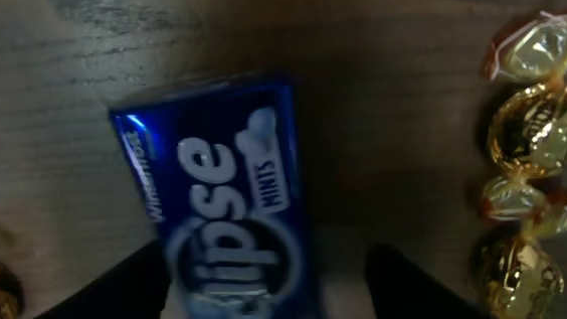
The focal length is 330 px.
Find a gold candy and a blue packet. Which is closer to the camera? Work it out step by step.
Gold candy: at (517, 273), depth: about 9.8 cm
Blue packet: at (208, 141), depth: about 6.8 cm
Depths: 6.8 < 9.8
Answer: blue packet
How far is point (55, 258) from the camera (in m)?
0.100
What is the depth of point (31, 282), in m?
0.102
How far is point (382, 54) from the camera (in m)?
0.086
